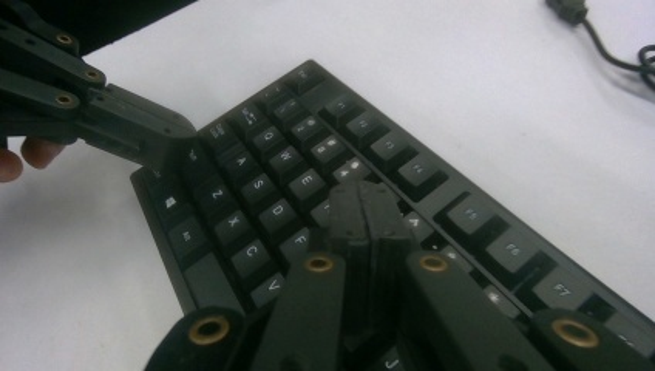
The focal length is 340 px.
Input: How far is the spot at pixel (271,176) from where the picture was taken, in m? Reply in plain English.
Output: The distance from the camera to the spot at pixel (271,176) is 0.167 m.
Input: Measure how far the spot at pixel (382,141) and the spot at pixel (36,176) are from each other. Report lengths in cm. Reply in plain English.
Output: The spot at pixel (382,141) and the spot at pixel (36,176) are 22.7 cm apart.
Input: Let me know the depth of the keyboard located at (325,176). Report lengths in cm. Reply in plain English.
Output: The keyboard located at (325,176) lies at roughly 15.7 cm from the camera.
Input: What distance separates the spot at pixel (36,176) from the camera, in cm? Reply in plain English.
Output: Relative to the camera, the spot at pixel (36,176) sits at a depth of 22.0 cm.
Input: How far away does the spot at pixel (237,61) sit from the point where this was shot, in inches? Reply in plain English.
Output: In this image, the depth of the spot at pixel (237,61) is roughly 9.9 in.
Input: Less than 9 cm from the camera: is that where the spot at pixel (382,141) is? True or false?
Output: false
